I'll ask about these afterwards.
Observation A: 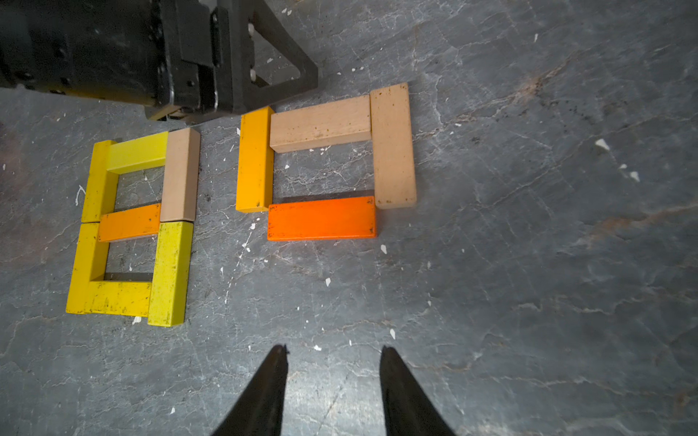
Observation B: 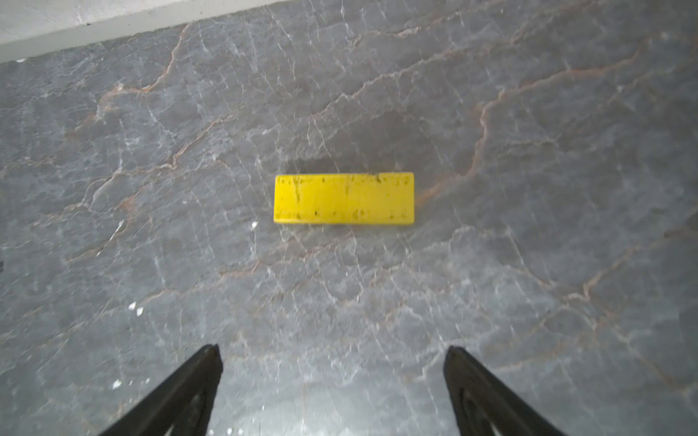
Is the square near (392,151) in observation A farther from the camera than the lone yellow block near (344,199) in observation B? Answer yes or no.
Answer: Yes
